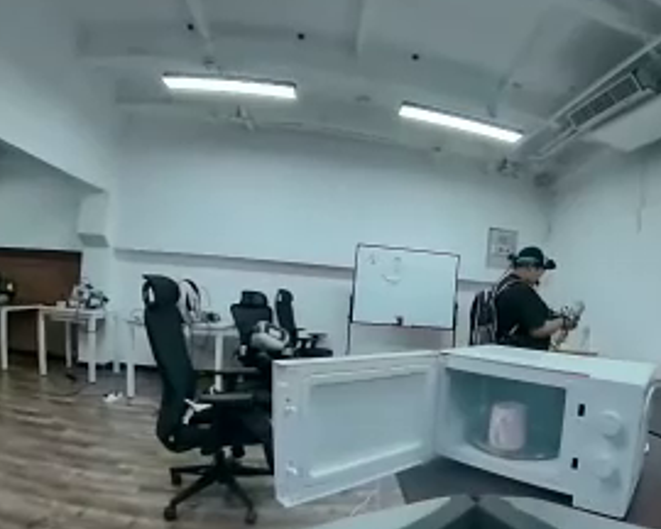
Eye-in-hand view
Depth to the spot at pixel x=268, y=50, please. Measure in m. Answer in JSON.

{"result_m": 3.62}

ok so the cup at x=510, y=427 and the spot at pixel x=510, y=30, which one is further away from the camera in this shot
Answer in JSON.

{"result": "spot at pixel x=510, y=30"}

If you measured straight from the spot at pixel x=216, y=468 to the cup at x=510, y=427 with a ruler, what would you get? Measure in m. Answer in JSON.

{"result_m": 1.81}

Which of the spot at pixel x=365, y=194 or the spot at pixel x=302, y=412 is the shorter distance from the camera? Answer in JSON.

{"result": "spot at pixel x=302, y=412"}

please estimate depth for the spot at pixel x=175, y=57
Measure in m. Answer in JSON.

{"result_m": 3.63}

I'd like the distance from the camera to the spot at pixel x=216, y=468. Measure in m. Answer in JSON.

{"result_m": 1.93}

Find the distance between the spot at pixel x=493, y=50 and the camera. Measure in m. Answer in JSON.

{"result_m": 3.04}

